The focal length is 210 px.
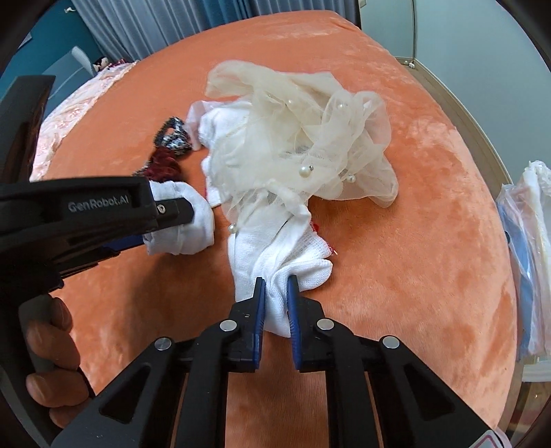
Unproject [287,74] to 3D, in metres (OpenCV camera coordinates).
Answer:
(0.008, -0.120, 0.132)

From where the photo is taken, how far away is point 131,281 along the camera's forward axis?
164 mm

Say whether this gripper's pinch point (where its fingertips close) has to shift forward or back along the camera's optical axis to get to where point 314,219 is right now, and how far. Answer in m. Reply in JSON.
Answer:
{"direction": "forward", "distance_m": 0.025}

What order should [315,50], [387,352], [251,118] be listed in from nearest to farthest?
1. [387,352]
2. [251,118]
3. [315,50]

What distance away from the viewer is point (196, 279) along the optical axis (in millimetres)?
153

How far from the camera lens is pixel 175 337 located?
13.5cm

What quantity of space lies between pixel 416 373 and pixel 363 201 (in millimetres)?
126

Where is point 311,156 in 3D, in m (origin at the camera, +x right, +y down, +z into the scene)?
(0.020, -0.044, 0.120)

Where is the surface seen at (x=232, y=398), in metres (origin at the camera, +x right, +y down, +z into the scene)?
(-0.030, 0.112, 0.109)

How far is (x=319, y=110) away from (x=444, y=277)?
14.5 cm

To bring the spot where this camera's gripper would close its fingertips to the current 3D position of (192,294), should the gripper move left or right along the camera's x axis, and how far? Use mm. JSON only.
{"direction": "left", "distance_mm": 65}

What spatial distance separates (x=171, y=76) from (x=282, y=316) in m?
0.637

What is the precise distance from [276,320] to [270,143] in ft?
0.364

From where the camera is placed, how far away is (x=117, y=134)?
330mm

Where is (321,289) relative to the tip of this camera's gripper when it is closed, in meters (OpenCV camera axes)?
(0.027, 0.001, 0.002)

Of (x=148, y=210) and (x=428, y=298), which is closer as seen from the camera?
(x=148, y=210)

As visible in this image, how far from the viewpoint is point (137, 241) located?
0.441 ft

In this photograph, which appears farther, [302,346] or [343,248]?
[343,248]

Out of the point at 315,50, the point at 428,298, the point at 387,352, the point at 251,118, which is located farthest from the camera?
the point at 315,50

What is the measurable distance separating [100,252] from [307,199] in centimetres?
14.4

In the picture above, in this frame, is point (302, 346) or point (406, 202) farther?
point (406, 202)

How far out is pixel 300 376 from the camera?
0.109m

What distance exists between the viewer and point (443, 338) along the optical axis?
0.096m

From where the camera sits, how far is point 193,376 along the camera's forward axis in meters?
0.051

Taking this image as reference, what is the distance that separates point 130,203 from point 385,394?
0.116 m

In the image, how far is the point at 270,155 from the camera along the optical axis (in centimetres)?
13.4

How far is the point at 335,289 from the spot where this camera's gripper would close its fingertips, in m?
0.036
